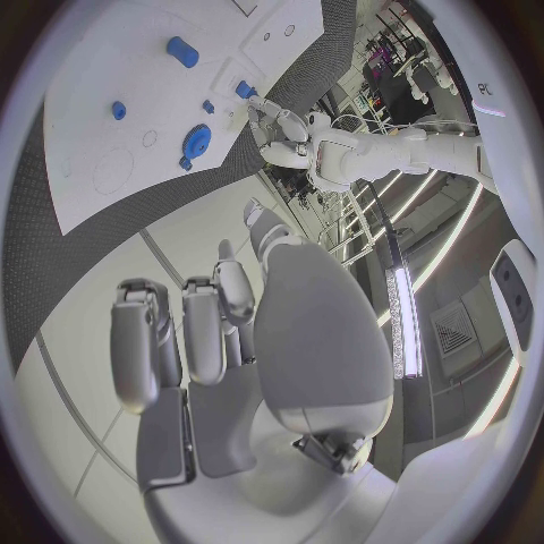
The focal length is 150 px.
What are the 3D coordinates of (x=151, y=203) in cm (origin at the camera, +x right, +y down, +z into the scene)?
(-25.3, -12.2, 26.8)

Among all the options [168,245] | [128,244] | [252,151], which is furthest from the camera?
[168,245]

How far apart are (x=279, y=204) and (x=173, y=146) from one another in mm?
1327

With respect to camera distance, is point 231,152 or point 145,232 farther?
point 145,232

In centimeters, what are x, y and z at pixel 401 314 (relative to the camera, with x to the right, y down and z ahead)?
(53.0, 13.2, 45.3)

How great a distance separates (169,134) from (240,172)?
446 millimetres

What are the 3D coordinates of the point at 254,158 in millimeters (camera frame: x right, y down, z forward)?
(-49, -376, 562)

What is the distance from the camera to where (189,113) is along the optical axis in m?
0.17

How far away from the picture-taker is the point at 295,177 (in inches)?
71.85

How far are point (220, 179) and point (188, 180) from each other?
17.4cm

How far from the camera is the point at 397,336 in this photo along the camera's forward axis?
1.453ft

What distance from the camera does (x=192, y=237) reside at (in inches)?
42.10

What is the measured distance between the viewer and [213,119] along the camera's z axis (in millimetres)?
227

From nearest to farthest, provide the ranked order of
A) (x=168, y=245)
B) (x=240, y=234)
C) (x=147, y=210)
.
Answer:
(x=147, y=210) → (x=168, y=245) → (x=240, y=234)

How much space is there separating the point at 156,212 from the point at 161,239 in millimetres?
773

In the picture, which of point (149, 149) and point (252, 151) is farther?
point (252, 151)

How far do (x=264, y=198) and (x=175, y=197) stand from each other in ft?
3.82

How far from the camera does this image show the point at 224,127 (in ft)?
0.89

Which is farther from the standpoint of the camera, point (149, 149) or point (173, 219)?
point (173, 219)

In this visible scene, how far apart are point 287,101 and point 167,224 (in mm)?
1000

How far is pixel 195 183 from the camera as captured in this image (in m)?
0.37

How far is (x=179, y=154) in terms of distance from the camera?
0.23 metres

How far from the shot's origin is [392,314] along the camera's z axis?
0.48m
